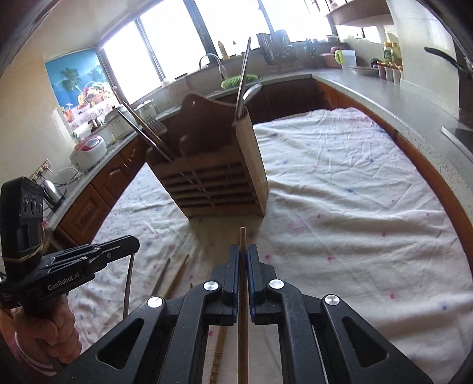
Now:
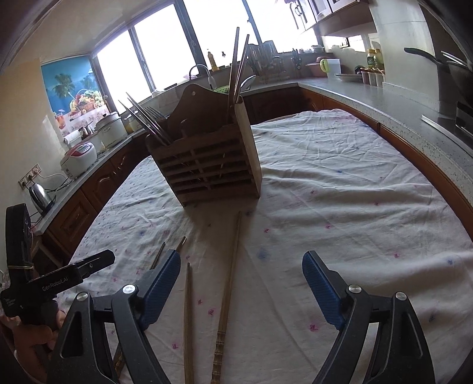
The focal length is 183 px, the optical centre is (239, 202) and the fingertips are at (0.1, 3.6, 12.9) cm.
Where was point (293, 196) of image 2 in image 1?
[298, 219]
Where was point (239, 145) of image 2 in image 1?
[241, 167]
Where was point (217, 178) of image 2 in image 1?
[220, 197]
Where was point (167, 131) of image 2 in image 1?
[169, 145]
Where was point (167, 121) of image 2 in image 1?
[169, 133]
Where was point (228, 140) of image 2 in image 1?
[229, 163]
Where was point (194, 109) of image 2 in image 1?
[195, 121]
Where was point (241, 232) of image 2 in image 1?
[242, 256]
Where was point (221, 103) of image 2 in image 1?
[224, 116]
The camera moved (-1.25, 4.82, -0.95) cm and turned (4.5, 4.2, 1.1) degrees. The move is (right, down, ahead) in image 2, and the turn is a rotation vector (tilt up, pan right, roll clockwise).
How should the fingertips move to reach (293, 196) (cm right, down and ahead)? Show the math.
In image 1: (298, 219)
Lens distortion: small
Without the rotation = (298, 219) rotated by (-4.5, -4.2, -1.1) degrees = (284, 232)
Shift in y = 232 - 196 = 36 px
Pixels from centre = 232 - 202 = 30 px
Depth = (focal length * move down - pixels from centre * move ahead) / shift = (183 * 4.82 - 30 * (-0.95)) / 36 = (882.06 - (-28.5)) / 36 = 910.56 / 36 = 25.3 cm
Right of the camera = (x - centre x) * depth / focal length = (293 - 239) * 25.3 / 183 = 7.5 cm
Down from the camera = (y - centre y) * depth / focal length = (196 - 202) * 25.3 / 183 = -0.8 cm
Offset = (right, down, depth) - fingertips = (7.5, -0.8, 25.3) - (0.1, 3.6, 12.9) = (7.4, -4.4, 12.4) cm
Would closing now pinch that exact spot? no
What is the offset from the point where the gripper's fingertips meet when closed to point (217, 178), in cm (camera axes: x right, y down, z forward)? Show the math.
In image 1: (220, 197)
Lens distortion: small
Without the rotation = (220, 197) rotated by (-4.5, -4.2, -1.1) degrees = (206, 212)
Shift in y = 212 - 178 = 34 px
Pixels from centre = 212 - 202 = 10 px
Depth = (focal length * move down - pixels from centre * move ahead) / shift = (183 * 4.82 - 10 * (-0.95)) / 34 = (882.06 - (-9.5)) / 34 = 891.56 / 34 = 26.2 cm
Right of the camera = (x - centre x) * depth / focal length = (217 - 239) * 26.2 / 183 = -3.1 cm
Down from the camera = (y - centre y) * depth / focal length = (178 - 202) * 26.2 / 183 = -3.4 cm
Offset = (right, down, depth) - fingertips = (-3.1, -3.4, 26.2) - (0.1, 3.6, 12.9) = (-3.2, -7.0, 13.3) cm
Would closing now pinch that exact spot? no
